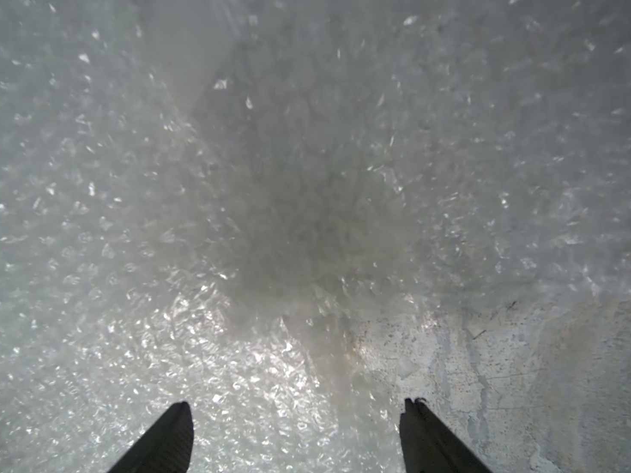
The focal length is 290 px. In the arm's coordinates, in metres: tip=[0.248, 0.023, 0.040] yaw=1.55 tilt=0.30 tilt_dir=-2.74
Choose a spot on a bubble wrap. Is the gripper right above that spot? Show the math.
Bubble wrap: pixel (164, 185)
Where the gripper would land: (299, 361)
Error right in the image ≈ -0.054 m
Error up in the image ≈ 0.071 m
Image right, in the arm's axes = (cos(yaw), sin(yaw)) = (cos(1.55), sin(1.55)) = (0.021, 1.000)
Image up, in the arm's axes = (-sin(yaw), cos(yaw)) = (-1.000, 0.021)
Move = error right × image right + error up × image up = -0.054 × (0.021, 1.000) + 0.071 × (-1.000, 0.021) = (-0.072, -0.053) m
New position = tip + move = (0.248, 0.023) + (-0.072, -0.053) = (0.176, -0.030) m
Length of the move = √((-0.072)² + (-0.053)²) = 0.089 m
Lined up (within 0.02 m)? 0.089 ≥ 0.02, so no
